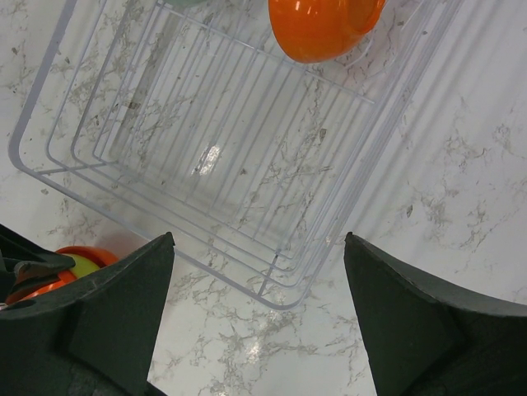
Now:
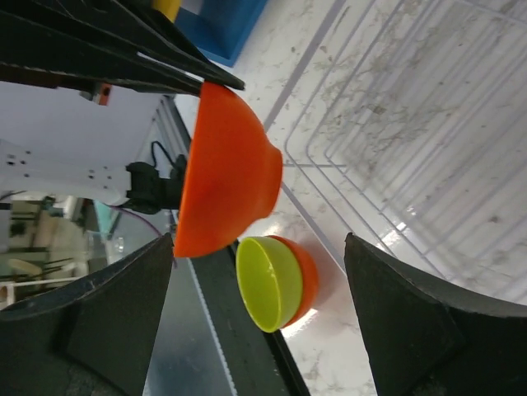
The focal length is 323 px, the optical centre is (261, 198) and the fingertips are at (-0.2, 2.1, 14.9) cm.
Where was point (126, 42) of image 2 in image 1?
out of view
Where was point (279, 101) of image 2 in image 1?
[25, 111]
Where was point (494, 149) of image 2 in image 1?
[228, 123]
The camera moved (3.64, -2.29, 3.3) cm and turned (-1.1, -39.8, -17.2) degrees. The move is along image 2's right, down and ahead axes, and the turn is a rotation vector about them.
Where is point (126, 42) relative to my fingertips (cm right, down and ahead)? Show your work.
In image 1: out of view, so can't triangulate
Depth by eye ≈ 15.6 cm
Right of the camera = (x − centre x) × depth / focal length = (126 − 261) × 15.6 / 323 = -6.5 cm
Down from the camera = (y − centre y) × depth / focal length = (42 − 198) × 15.6 / 323 = -7.5 cm
From the fingertips = (right, down, depth) − fingertips = (-6.5, -7.5, 15.6) − (-0.2, 2.1, 14.9) = (-6.3, -9.6, 0.7) cm
Between the fingers? no
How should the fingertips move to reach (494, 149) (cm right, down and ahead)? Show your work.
In image 1: (228, 123)
Lens distortion: small
Without the rotation = (228, 123) rotated by (1.1, 39.8, 17.2) degrees = (509, 130)
Disparity in y = 130 − 149 = -19 px
Pixels from centre = 130 − 198 = -68 px
Depth = (focal length × move down − pixels from centre × move ahead) / disparity = (323 × (-2.29) − (-68) × 3.3) / (-19) = (-739.67 − (-224.4)) / (-19) = -515.27 / (-19) = 27.1 cm
Right of the camera ≈ 19.8 cm
Down from the camera ≈ -4.2 cm
From the fingertips = (right, down, depth) − fingertips = (19.8, -4.2, 27.1) − (-0.2, 2.1, 14.9) = (20.0, -6.3, 12.2) cm
Between the fingers? no
